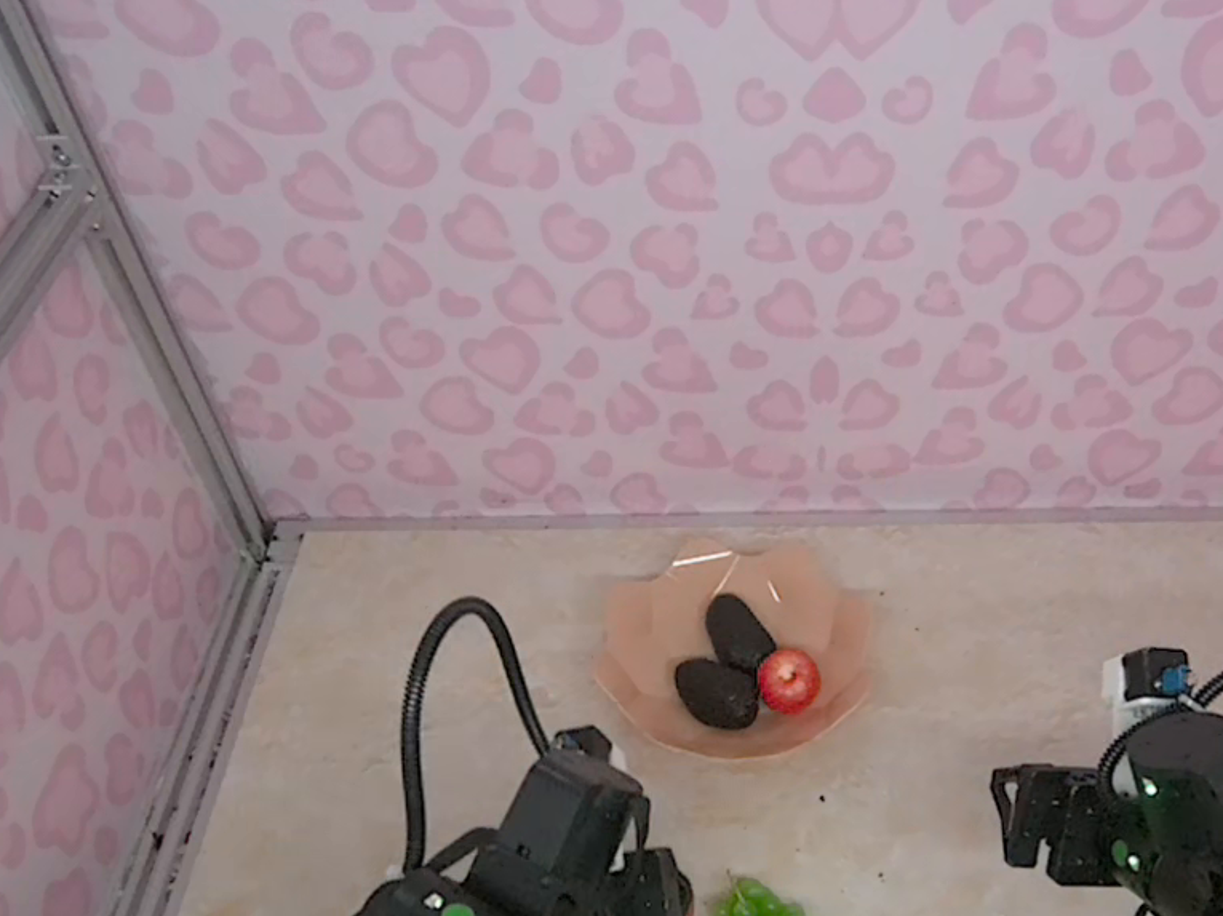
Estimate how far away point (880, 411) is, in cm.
116.9
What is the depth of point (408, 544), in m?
1.23
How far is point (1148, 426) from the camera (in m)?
1.19
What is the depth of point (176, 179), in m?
0.98
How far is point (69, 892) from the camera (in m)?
0.97
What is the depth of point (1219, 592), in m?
1.19
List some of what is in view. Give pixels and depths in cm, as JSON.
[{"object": "diagonal aluminium frame bar", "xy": [53, 207], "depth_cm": 90.8}]
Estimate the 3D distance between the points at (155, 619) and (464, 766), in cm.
32.7
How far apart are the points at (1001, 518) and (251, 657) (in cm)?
76.6
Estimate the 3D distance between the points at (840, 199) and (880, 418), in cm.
23.5
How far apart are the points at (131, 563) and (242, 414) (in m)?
0.19
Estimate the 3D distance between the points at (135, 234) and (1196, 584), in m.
1.02
